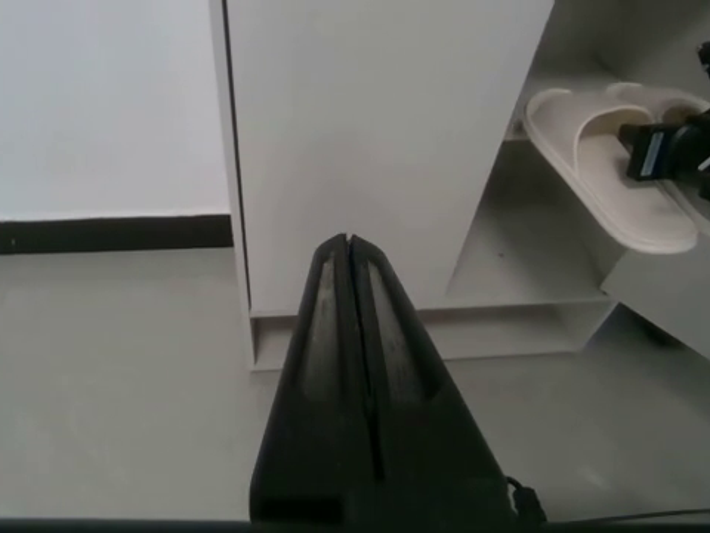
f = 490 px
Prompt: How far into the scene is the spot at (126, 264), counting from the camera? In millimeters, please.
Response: 684 mm, roughly.

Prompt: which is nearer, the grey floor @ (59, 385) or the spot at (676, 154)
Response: The spot at (676, 154) is closer to the camera.

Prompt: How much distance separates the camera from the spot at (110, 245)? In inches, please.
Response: About 26.8 in.

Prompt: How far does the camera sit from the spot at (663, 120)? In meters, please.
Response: Depth: 0.366 m.

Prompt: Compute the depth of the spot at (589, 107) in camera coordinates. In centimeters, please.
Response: 39.9 cm or so.

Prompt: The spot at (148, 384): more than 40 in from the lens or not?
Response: no

